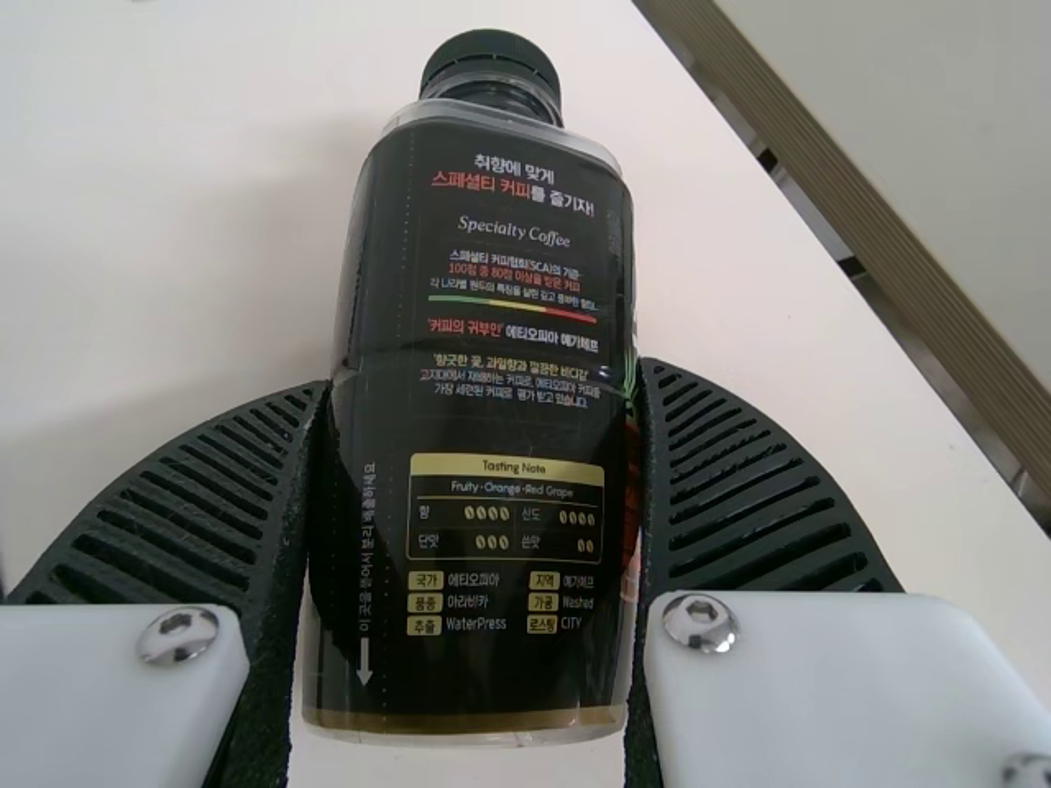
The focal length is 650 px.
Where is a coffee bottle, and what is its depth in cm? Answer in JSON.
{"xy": [475, 396], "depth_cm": 9.9}
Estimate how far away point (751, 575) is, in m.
0.078
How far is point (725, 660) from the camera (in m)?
0.060
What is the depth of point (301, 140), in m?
0.227
